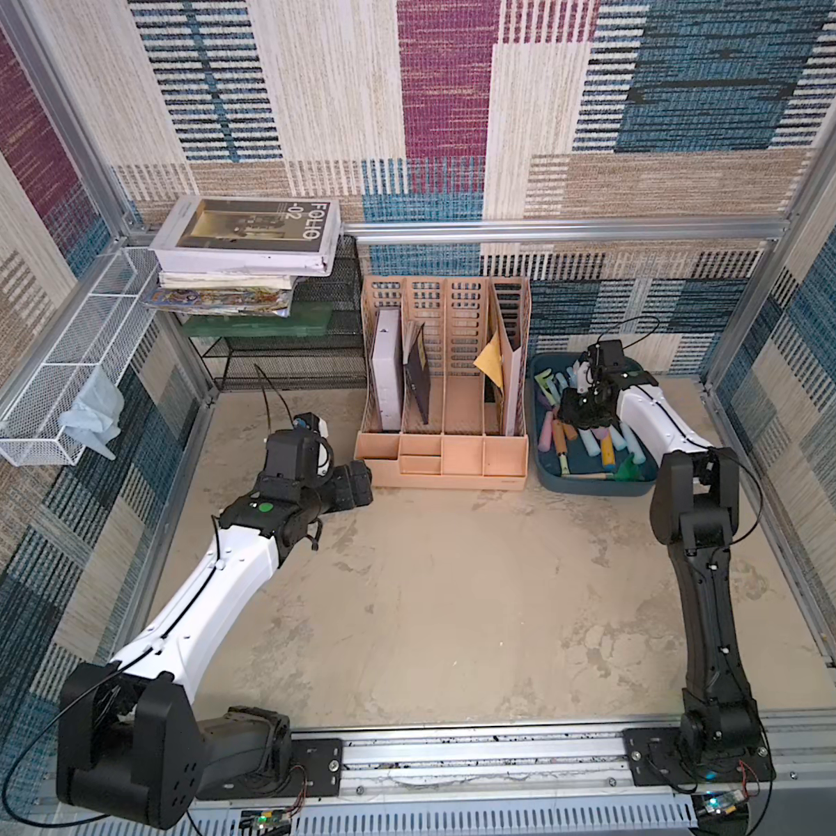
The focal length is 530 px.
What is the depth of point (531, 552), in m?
0.965
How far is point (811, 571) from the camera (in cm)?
96.3
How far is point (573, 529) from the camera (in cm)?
100.1
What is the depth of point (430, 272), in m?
1.058
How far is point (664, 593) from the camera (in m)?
0.915
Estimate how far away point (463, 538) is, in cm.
96.1
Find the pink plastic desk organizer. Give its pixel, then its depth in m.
(447, 366), 1.221 m
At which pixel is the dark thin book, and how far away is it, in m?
(419, 366), 1.141 m
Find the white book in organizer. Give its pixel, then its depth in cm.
(388, 357), 98.4 cm
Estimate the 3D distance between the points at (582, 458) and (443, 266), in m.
0.479
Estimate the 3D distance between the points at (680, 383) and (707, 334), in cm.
12.9
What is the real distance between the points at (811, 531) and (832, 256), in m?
0.482
